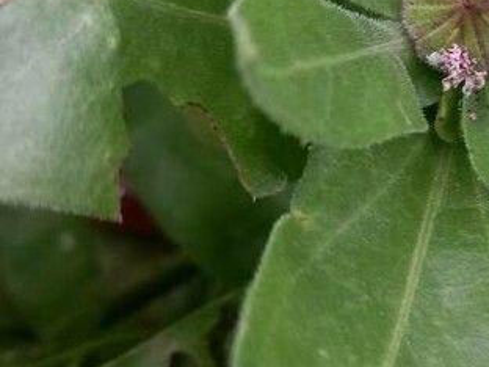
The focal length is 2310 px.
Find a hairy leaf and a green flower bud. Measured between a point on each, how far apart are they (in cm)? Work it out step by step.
Hairy leaf: pixel (322, 66), depth ≈ 23.4 cm
Green flower bud: pixel (474, 5), depth ≈ 25.7 cm
Gap in the image plane ≈ 1.8 cm
Depth gap = 25.7 - 23.4 = 2.3 cm
Straight-line distance = √(gap in the image plane² + depth gap²) = √(1.8² + 2.3²) = 2.9 cm
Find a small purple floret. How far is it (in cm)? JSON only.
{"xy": [458, 69], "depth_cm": 25.6}
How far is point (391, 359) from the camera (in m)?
0.245
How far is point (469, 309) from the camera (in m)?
0.253
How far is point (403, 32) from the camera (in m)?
0.258
